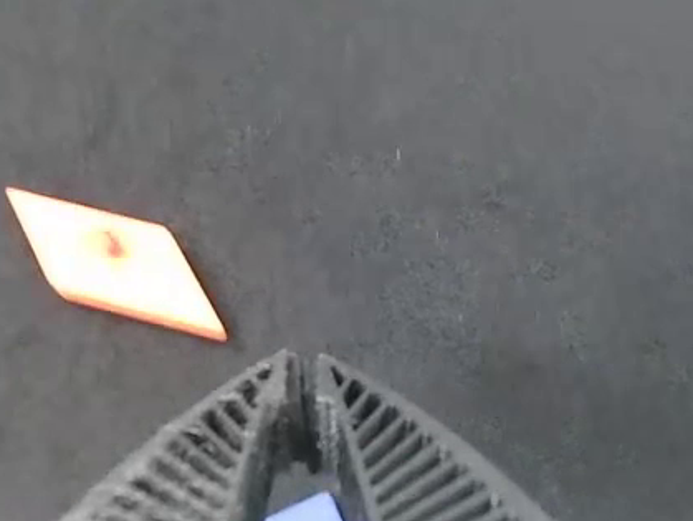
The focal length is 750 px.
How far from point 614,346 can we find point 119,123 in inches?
6.56

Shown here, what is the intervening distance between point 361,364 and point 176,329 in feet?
0.174

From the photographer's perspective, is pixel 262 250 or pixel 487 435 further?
pixel 262 250

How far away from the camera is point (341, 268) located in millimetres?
222

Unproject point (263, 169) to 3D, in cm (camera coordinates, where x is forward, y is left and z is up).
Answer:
(23.7, 2.6, 2.9)

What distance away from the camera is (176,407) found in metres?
0.202

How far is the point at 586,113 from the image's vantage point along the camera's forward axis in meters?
0.250

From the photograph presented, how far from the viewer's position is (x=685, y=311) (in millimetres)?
217

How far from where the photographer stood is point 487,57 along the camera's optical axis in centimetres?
26.0

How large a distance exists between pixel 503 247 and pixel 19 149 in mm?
153

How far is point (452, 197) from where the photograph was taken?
9.20 inches

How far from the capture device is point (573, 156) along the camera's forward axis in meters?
0.242

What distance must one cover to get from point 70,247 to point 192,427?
0.401ft

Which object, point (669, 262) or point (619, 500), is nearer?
point (619, 500)

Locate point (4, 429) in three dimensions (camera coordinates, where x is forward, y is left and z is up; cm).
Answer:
(19.9, 8.9, -4.4)

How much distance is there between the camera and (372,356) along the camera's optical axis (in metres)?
0.209

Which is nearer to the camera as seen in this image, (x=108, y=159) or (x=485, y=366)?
(x=485, y=366)

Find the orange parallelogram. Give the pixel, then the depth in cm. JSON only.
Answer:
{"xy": [111, 265], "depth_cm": 21.1}
